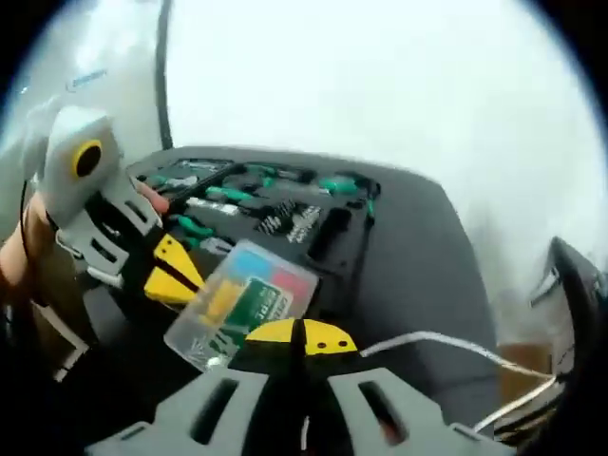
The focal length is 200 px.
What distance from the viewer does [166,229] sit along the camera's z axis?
0.232m

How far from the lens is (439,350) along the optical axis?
0.127 meters

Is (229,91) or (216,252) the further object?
(229,91)

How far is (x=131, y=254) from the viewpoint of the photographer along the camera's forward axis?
0.108m

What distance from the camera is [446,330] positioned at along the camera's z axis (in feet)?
0.464

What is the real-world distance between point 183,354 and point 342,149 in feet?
2.117

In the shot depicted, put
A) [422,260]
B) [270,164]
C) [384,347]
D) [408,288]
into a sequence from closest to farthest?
1. [384,347]
2. [408,288]
3. [422,260]
4. [270,164]

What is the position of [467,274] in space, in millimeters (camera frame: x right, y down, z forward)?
(225, 63, 198)

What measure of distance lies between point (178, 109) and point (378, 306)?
1.148 meters

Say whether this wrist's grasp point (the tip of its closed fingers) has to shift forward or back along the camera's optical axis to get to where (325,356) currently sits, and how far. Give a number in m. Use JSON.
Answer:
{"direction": "back", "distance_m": 0.058}

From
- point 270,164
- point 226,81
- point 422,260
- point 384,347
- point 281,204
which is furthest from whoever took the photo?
point 226,81

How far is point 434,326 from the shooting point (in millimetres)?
148

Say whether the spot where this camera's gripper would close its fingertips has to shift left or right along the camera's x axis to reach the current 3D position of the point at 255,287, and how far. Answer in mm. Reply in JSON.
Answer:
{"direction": "left", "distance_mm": 48}

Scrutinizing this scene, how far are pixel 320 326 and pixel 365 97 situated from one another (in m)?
0.610

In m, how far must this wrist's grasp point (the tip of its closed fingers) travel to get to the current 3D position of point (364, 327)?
0.053

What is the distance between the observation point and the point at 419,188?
0.408 metres

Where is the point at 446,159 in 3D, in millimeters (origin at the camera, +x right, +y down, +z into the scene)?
(442, -208, 469)

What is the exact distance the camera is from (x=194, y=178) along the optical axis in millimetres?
368

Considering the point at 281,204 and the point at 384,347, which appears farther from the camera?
the point at 281,204

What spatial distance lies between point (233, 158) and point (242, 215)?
13.19 inches

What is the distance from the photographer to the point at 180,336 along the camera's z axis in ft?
0.352

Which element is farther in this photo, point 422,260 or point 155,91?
point 155,91

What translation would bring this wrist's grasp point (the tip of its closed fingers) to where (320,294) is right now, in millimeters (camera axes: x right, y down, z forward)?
(4, 0, 32)

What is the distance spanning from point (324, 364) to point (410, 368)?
4.58 inches

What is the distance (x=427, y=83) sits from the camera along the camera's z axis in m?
0.374

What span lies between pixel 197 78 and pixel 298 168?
0.754 m

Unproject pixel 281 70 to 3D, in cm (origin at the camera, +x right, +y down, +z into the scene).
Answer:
(-6.7, -52.3, 52.0)
